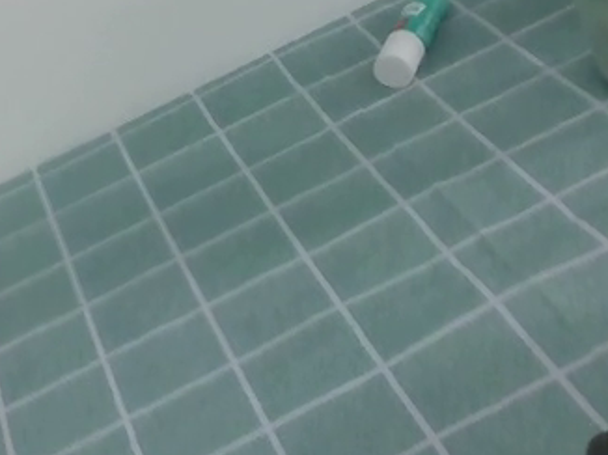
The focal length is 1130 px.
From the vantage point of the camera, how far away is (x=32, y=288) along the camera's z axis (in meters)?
0.539

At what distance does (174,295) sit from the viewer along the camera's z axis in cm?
50.0

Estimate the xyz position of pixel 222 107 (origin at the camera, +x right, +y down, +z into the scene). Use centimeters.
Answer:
(-4.4, -6.5, 61.0)

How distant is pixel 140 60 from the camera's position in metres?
0.614

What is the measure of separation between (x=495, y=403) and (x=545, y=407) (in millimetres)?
17

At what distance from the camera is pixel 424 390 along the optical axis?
412mm

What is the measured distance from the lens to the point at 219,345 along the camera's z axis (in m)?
0.466

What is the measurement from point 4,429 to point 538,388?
0.219 m

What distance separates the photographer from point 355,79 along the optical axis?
23.18 inches

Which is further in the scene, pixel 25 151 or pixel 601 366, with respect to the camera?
pixel 25 151

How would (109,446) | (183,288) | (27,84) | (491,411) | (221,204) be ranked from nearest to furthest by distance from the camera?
1. (491,411)
2. (109,446)
3. (183,288)
4. (221,204)
5. (27,84)

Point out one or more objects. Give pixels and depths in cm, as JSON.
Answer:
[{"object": "green checked cloth", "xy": [196, 383], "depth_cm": 45.3}]

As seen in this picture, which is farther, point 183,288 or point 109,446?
point 183,288

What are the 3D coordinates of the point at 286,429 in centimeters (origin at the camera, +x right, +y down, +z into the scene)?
(-0.7, 7.5, 41.9)

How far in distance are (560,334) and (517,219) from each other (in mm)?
69

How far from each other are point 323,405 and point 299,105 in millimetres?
208

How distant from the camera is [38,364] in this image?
494 mm

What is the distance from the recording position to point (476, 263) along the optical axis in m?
0.454
